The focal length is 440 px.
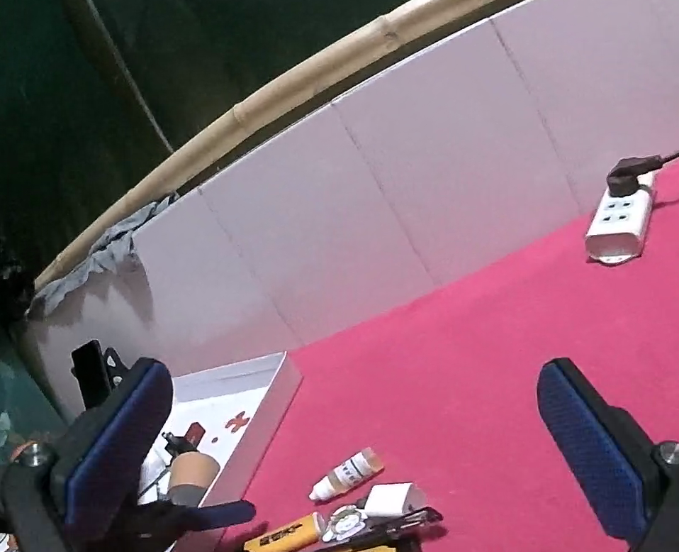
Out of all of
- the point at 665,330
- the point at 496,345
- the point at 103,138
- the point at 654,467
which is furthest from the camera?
the point at 103,138

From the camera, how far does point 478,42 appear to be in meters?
0.391

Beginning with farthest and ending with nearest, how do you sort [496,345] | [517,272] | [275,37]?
[275,37]
[517,272]
[496,345]

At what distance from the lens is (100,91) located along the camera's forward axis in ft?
2.106

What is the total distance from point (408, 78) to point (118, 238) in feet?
1.469

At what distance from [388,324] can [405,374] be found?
10.7 cm

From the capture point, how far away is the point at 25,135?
27.53 inches

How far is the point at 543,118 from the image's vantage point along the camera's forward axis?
41.0cm

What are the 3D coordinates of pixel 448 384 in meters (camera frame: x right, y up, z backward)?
(0.092, -0.094, -0.358)

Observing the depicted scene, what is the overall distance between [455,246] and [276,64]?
16.12 inches

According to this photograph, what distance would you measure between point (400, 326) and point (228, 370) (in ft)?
0.757

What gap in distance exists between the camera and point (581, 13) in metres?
0.352

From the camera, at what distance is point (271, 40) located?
2.027ft

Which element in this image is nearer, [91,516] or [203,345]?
[91,516]

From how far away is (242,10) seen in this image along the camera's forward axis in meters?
0.605

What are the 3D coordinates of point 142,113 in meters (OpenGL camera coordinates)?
(-0.310, 0.246, -0.595)

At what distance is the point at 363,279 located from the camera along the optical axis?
526 millimetres

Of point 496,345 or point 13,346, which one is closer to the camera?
point 496,345

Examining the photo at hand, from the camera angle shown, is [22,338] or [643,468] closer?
[643,468]

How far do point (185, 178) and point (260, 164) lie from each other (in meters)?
0.129

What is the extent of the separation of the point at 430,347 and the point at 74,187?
2.390ft

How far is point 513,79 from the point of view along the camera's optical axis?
1.311 feet

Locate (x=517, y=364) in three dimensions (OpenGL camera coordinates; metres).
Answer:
(0.142, -0.074, -0.327)
